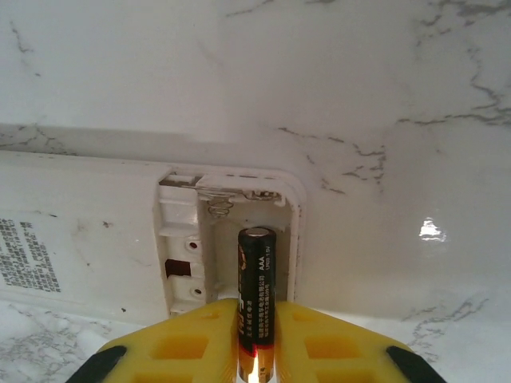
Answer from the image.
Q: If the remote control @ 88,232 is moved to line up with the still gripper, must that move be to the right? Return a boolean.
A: True
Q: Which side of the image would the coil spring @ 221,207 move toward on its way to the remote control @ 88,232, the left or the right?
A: Left
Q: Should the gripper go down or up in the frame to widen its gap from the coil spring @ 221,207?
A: Down
